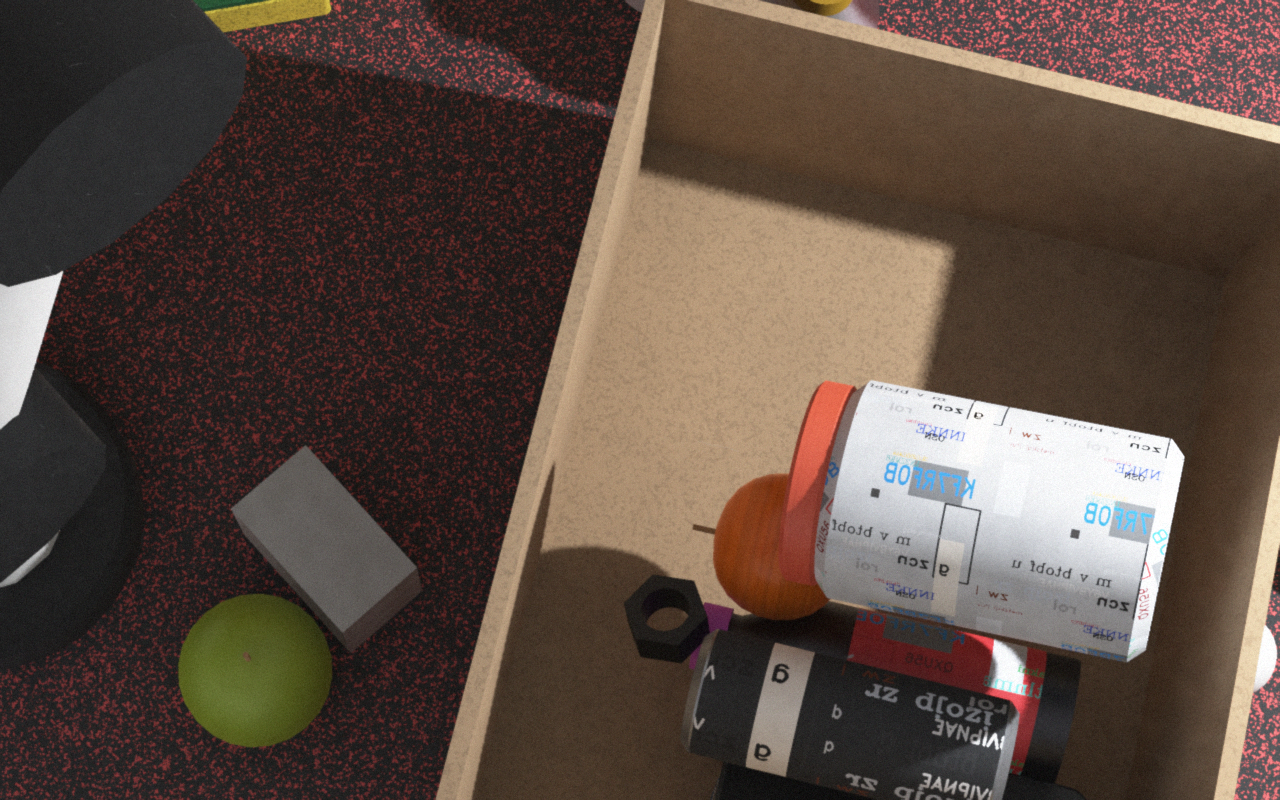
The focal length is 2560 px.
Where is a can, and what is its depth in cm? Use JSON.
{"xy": [845, 723], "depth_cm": 104.2}
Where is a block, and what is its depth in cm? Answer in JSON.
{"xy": [328, 548], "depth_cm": 112.1}
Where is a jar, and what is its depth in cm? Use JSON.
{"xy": [980, 516], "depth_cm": 97.8}
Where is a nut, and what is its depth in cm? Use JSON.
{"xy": [657, 600], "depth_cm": 111.2}
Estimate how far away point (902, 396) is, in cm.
101.2
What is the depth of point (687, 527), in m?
1.183
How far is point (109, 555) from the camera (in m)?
1.136
